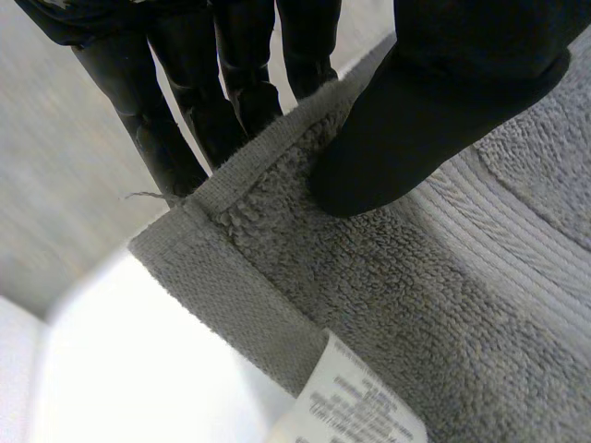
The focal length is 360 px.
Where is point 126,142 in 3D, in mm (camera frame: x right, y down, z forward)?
(-252, -122, 536)

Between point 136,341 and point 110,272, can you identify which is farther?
point 110,272

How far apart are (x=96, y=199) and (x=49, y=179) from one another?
0.214 feet

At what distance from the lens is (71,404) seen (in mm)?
413

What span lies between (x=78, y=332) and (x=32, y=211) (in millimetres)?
184

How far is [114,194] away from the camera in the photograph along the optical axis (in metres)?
0.553

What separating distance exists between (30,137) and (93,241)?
6.65 inches

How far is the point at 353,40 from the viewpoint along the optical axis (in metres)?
0.648

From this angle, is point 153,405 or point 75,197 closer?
point 153,405

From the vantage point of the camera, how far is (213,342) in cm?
38.9

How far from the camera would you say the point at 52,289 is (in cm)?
55.8

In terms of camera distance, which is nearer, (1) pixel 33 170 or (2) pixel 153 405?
(2) pixel 153 405

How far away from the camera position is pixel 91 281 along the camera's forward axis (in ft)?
1.901

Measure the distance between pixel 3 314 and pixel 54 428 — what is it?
0.676 ft

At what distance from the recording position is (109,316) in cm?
50.2

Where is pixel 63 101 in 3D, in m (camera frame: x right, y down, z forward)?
(-0.313, -0.165, 0.482)

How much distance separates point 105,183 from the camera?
1.776ft

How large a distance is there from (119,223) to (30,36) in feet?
0.880

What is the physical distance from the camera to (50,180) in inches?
20.00

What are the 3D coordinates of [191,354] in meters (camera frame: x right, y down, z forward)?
(-0.113, 0.141, 0.389)

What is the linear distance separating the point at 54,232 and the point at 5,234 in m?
0.059
